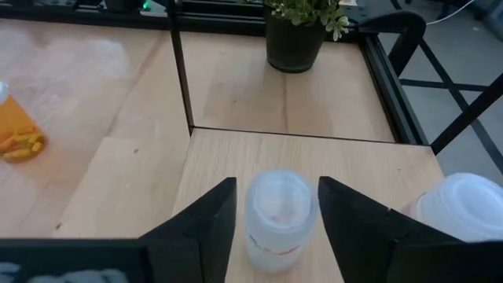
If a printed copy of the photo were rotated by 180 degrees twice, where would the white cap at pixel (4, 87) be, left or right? Left.
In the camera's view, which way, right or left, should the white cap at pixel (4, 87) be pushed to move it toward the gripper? Right.
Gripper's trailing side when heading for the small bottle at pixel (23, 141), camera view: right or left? Right.
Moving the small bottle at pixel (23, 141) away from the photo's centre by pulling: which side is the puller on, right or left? Left.
